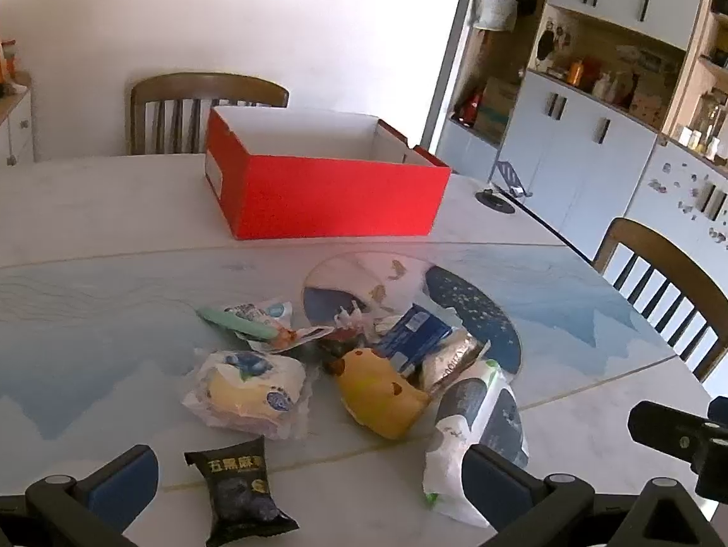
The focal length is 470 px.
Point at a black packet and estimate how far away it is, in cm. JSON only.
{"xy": [243, 501], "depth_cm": 26.6}
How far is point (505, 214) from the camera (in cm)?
80.3
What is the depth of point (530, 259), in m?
0.673
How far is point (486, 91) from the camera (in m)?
2.674
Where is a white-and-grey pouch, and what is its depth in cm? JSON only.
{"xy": [474, 421], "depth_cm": 30.3}
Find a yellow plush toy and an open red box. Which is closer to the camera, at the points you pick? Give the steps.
Yellow plush toy: at (379, 393), depth ≈ 33.6 cm
Open red box: at (328, 181), depth ≈ 52.8 cm
Compare the depths: 33.6 < 52.8
Answer: yellow plush toy
